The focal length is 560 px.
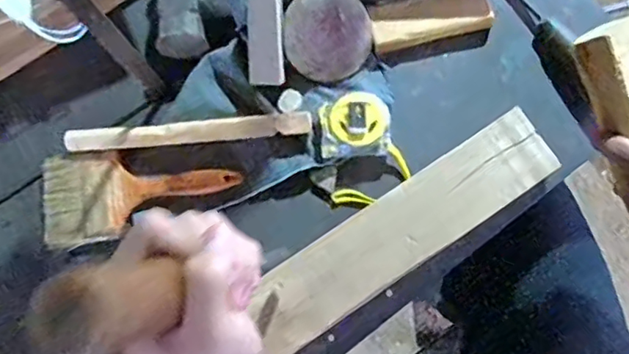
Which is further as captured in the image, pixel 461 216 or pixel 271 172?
pixel 271 172

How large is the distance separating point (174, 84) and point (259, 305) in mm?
244

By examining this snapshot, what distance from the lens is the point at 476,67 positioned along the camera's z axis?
58.9 cm

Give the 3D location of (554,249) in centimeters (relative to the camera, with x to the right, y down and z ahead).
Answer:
(26.4, 7.9, 60.0)

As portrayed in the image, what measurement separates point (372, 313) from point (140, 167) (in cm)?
26.9

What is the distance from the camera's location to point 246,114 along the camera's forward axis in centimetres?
58.0

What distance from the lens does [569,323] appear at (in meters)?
0.56

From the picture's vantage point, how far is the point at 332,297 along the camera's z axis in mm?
509

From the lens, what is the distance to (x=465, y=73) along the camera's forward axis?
0.59 metres

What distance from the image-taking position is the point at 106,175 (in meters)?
0.57

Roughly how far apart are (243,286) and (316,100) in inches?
13.06

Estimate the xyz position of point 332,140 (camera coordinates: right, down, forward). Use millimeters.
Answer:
(19, -36, 552)

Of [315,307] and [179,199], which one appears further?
[179,199]

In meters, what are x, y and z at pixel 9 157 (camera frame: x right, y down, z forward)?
(-0.308, -0.020, 0.605)

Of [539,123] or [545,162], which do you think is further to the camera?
[539,123]

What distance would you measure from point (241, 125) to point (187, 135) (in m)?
0.05

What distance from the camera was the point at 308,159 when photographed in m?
0.57

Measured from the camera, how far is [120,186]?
0.57 metres

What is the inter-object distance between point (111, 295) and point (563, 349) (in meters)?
0.49

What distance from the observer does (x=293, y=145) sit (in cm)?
56.6

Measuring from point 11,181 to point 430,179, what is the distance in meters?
0.42
